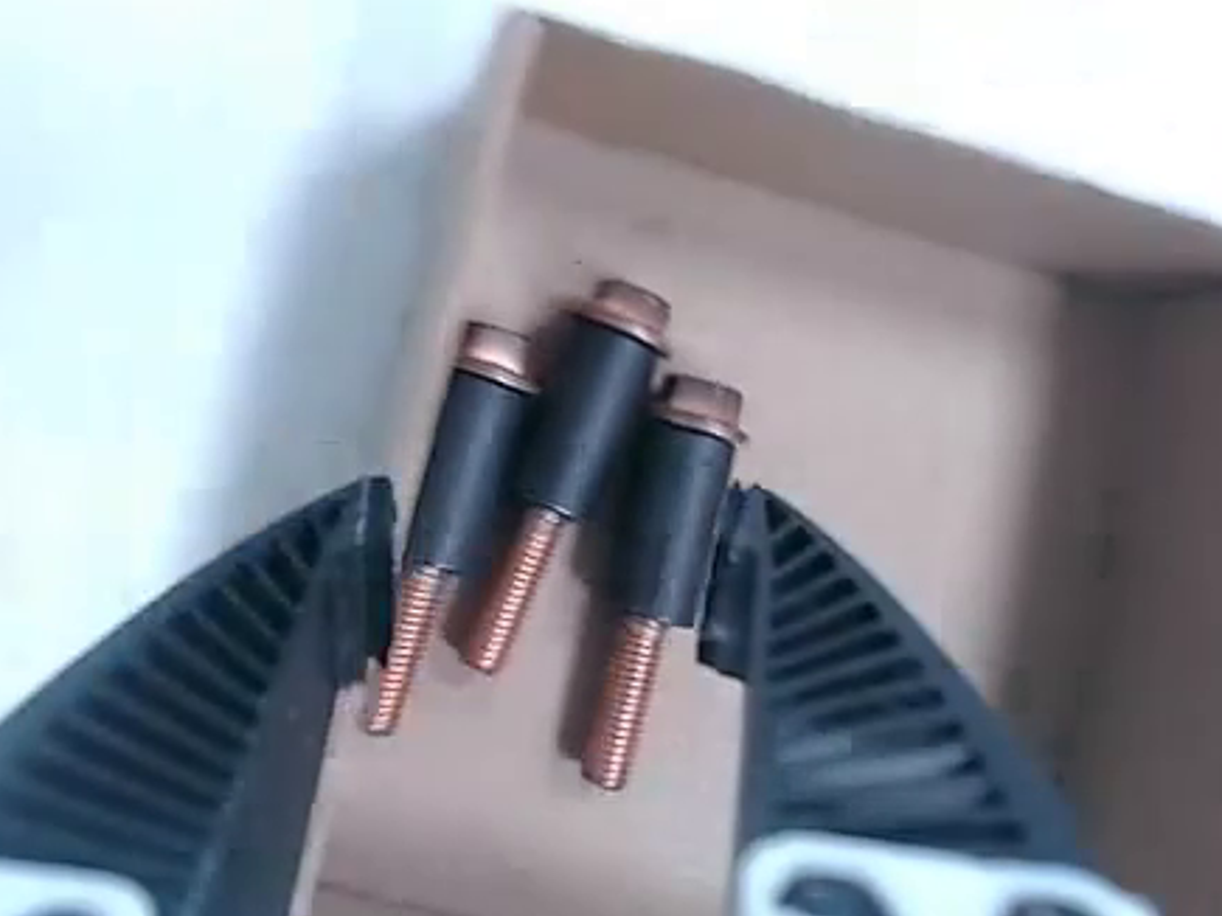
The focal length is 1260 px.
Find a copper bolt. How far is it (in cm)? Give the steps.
Position in the image: (630, 675)
Edges: (601, 785), (646, 620)
Size in pixels = sqrt((646 - 601)^2 + (785 - 620)^2) = 171 px
Physical size: about 3.0 cm
Depth = focal length * physical size / size in pixels = 1260 * 3.0 / 171 = 22.1 cm
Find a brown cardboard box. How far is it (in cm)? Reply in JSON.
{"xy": [1043, 391], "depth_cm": 24.4}
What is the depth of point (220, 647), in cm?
10.3
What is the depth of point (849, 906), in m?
0.07
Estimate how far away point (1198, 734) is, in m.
0.21
